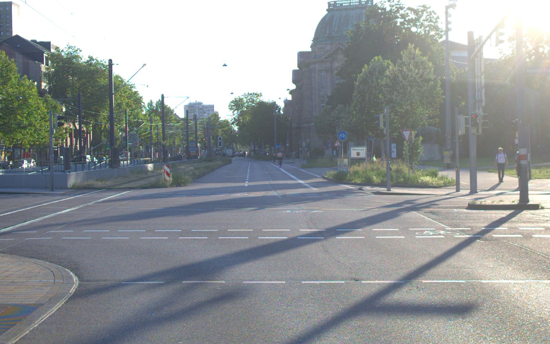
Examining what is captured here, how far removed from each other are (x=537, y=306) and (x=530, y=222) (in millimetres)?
12160

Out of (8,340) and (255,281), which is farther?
(255,281)

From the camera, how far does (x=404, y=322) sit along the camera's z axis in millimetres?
9202

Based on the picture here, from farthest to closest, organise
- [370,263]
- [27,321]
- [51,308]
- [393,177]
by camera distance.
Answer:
[393,177] → [370,263] → [51,308] → [27,321]

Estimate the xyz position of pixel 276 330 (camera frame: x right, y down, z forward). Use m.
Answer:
(0.01, 1.36, 8.80)

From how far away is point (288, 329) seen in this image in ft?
28.8

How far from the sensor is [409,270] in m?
13.2

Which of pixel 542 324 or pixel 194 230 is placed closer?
pixel 542 324

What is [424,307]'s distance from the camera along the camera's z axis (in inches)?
400

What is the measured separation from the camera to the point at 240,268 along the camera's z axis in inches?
532

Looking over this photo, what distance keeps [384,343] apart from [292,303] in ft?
7.53

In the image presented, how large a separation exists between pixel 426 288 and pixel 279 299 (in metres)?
1.97

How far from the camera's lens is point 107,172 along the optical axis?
53837 mm

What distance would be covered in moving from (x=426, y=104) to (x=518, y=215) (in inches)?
1246

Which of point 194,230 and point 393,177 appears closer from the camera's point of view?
point 194,230

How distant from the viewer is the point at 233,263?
1405 centimetres

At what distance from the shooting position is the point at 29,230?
811 inches

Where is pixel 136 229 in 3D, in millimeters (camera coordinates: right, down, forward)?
(-2749, 1132, 20152)

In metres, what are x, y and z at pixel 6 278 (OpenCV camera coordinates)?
(-3.24, 1.27, 12.26)

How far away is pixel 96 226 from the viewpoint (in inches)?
825

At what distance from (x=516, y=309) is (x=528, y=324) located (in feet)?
3.03

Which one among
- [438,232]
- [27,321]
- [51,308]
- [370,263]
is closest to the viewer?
[27,321]

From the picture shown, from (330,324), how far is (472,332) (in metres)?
1.25
